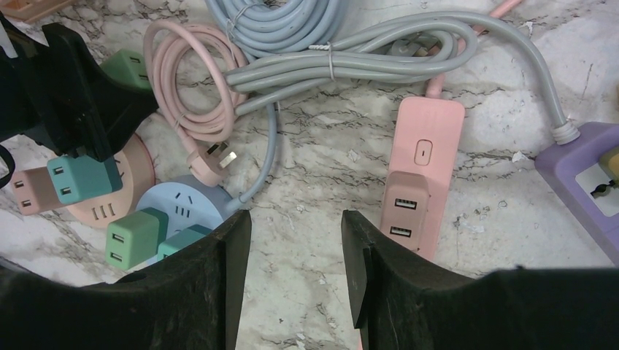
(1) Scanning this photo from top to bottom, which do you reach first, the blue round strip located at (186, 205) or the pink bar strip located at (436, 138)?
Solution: The pink bar strip.
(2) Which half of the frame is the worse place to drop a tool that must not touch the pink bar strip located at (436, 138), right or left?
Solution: Right.
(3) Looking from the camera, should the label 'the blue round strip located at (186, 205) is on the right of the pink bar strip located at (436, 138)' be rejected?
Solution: Yes.
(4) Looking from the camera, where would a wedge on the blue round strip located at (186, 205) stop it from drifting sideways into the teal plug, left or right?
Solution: Left.
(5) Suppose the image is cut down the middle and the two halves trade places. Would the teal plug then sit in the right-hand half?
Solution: Yes.
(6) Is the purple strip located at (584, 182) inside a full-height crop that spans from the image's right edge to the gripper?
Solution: Yes.
